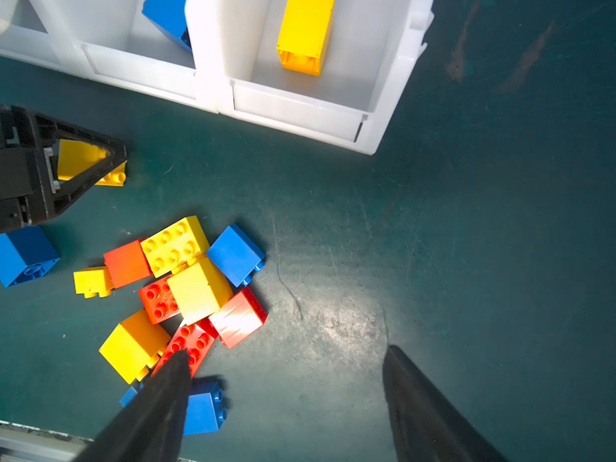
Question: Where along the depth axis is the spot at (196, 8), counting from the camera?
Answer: 14.3 centimeters

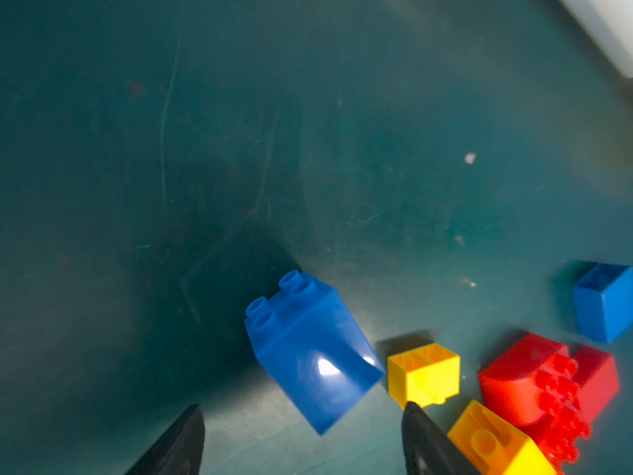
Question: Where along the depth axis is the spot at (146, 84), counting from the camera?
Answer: 8.5 centimeters

